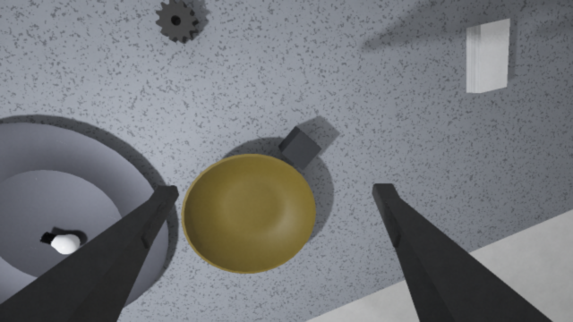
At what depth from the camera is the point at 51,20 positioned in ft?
0.84

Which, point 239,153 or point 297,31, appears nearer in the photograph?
point 297,31

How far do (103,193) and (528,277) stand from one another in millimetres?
2109

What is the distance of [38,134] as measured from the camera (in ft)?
0.89

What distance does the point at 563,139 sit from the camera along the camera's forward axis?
379 millimetres

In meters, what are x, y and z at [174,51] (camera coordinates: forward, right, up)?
(0.280, -0.116, 0.113)

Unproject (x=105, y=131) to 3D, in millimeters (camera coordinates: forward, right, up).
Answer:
(293, -196, 31)

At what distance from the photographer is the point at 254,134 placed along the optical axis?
1.039 feet

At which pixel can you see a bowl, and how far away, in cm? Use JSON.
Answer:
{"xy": [248, 214], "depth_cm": 34.0}

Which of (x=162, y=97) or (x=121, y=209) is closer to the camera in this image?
(x=162, y=97)

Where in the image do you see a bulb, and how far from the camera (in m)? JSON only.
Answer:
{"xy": [61, 241], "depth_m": 0.299}

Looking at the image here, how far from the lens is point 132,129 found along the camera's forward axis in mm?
296

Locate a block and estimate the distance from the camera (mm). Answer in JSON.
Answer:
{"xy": [299, 148], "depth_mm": 295}

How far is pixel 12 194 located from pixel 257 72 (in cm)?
29.7

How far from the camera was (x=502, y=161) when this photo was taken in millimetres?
376

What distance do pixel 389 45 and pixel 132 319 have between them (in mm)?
478

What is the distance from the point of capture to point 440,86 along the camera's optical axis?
33.2 cm

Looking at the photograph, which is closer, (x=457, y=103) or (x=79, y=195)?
(x=79, y=195)

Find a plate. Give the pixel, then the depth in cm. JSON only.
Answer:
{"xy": [64, 201], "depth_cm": 30.4}

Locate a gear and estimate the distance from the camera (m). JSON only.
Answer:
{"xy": [171, 18], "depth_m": 0.257}

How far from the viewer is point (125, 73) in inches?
11.00

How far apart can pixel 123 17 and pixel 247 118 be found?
0.505 feet
